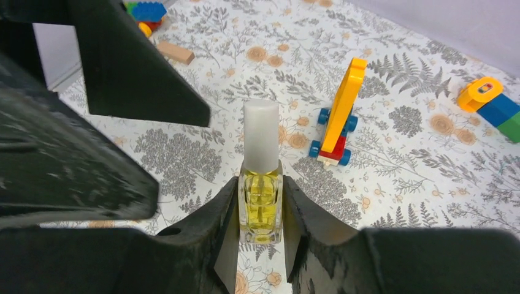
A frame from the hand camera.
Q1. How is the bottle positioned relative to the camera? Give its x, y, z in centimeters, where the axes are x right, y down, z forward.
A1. [-0.1, 1.3, 11.8]

